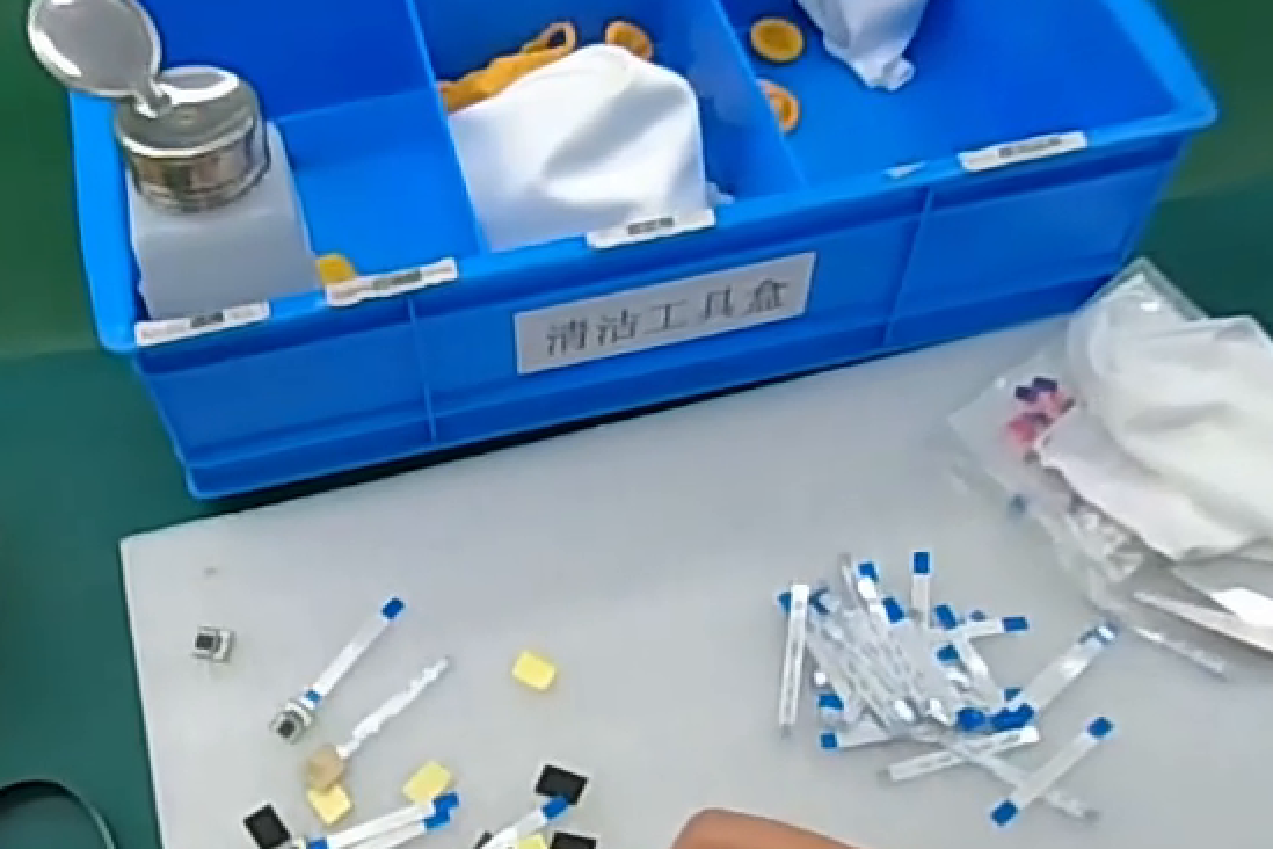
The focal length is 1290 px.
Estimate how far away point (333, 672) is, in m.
0.419
